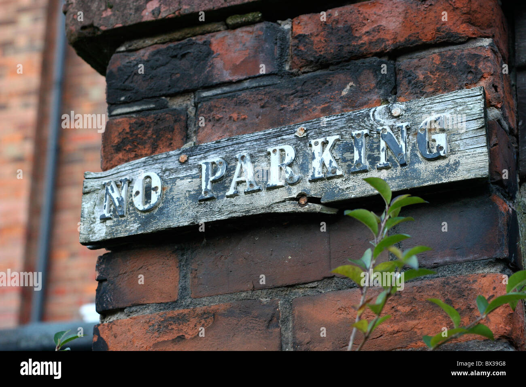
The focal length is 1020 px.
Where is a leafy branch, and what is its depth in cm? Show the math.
Position in the image: (378, 248)
Edge pixels: (359, 349), (389, 187)
Apparent size = √((389 − 359)² + (349 − 187)²) = 165 px
Real size ≈ 15.1 cm
Distance = focal length × real size ÷ apparent size = 1020 × 15.1 ÷ 165 = 93.3 cm
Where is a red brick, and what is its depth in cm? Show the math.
Position in the image: (297, 99)
Edge pixels: (198, 127), (393, 75)
Apparent size = √((393 − 198)² + (127 − 75)²) = 202 px
Real size ≈ 24.1 cm
Distance = focal length × real size ÷ apparent size = 1020 × 24.1 ÷ 202 = 121.7 cm
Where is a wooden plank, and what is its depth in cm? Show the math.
Position in the image: (285, 198)
Edge pixels: (83, 210), (484, 128)
Apparent size = √((484 − 83)² + (210 − 128)²) = 409 px
Real size ≈ 46.5 cm
Distance = focal length × real size ÷ apparent size = 1020 × 46.5 ÷ 409 = 116.0 cm
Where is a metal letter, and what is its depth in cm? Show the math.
Position in the image: (393, 145)
Edge pixels: (386, 168), (399, 124)
Apparent size = √((399 − 386)² + (168 − 124)²) = 46 px
Real size ≈ 5.1 cm
Distance = focal length × real size ÷ apparent size = 1020 × 5.1 ÷ 46 = 113.1 cm
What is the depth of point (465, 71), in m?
1.15
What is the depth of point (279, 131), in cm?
117.6
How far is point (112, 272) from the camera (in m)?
1.24
